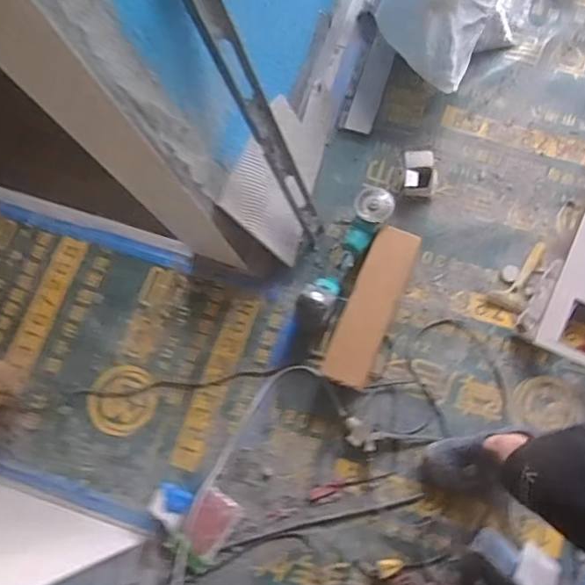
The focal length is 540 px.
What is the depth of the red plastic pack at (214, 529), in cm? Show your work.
Edge pixels: (230, 497), (191, 554)
Physical span ~ 15.9 cm
Span in the image = sqrt((230 - 191)**2 + (554 - 497)**2) = 69 px
Distance = focal length * physical span / span in the image = 540 * 15.9 / 69 = 124.4 cm
